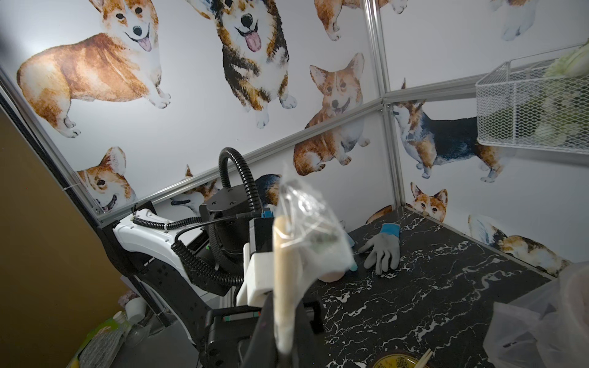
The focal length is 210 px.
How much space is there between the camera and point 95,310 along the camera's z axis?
2.665 feet

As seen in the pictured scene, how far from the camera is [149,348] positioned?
66.8cm

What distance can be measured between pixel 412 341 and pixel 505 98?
475 millimetres

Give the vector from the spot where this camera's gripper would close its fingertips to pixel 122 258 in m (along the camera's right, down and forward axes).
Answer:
(-0.300, 0.071, 0.277)

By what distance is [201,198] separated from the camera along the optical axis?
0.70 metres

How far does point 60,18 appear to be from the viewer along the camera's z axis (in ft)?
1.65

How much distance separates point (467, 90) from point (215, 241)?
644mm

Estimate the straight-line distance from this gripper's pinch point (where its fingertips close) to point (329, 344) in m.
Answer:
0.52

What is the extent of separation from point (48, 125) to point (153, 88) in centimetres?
28.0

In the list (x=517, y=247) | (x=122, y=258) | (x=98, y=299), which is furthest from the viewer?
(x=98, y=299)

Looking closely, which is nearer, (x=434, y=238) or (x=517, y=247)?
(x=517, y=247)

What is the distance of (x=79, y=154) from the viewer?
579 millimetres

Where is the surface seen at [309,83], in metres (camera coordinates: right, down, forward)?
(0.078, -0.322, 0.692)

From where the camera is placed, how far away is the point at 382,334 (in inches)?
18.92

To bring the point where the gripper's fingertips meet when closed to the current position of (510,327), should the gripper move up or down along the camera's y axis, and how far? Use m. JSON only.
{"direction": "down", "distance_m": 0.129}

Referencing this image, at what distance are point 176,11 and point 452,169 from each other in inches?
35.63

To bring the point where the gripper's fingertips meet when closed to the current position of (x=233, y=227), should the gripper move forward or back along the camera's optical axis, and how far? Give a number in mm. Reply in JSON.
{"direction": "forward", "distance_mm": 108}

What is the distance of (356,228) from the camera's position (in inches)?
35.32

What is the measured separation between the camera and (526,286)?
0.47m

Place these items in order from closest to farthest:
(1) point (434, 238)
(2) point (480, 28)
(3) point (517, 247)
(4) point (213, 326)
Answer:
(4) point (213, 326)
(2) point (480, 28)
(3) point (517, 247)
(1) point (434, 238)

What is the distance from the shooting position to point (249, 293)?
0.12 m

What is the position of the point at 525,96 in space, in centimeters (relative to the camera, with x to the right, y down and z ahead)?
(37.6, -13.2, 32.3)

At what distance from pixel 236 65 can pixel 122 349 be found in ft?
3.13

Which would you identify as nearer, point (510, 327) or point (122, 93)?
point (510, 327)

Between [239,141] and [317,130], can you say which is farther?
[317,130]

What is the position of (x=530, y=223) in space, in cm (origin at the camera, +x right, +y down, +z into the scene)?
(59.8, 8.4, 50.2)

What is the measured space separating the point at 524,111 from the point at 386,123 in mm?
466
